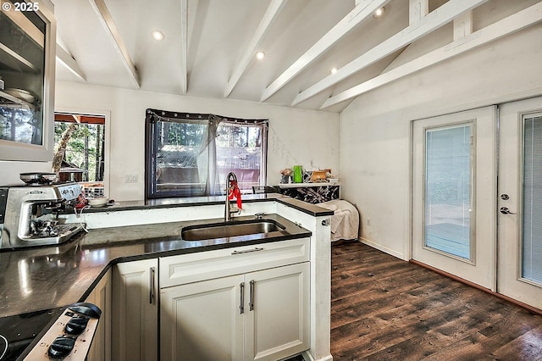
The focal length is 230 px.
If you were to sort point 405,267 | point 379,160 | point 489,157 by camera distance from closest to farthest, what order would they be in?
point 489,157 → point 405,267 → point 379,160

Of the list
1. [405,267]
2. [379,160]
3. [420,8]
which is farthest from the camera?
[379,160]

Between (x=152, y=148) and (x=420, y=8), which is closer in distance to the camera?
(x=420, y=8)

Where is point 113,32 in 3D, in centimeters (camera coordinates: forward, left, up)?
(216, 149, 139)

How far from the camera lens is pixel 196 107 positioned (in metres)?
3.72

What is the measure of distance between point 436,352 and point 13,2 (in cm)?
319

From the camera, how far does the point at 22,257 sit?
3.79 ft

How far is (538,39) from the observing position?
84.3 inches

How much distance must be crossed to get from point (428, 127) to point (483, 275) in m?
1.88

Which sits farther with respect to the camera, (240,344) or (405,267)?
(405,267)

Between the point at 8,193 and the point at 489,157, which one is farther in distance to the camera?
the point at 489,157

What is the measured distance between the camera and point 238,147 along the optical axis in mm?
4020

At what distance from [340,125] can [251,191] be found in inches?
91.9

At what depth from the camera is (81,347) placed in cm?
59

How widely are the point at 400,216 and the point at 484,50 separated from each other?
7.30 ft

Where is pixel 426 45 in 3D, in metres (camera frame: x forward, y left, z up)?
(3.12, -2.11, 1.83)

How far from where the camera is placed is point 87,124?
3.18 meters

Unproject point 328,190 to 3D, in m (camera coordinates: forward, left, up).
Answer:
(4.60, -1.14, -0.19)

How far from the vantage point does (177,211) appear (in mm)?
1872

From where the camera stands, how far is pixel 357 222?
4176 mm

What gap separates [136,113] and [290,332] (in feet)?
11.3

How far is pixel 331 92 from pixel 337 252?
2.79 metres

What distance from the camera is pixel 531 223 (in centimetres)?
225
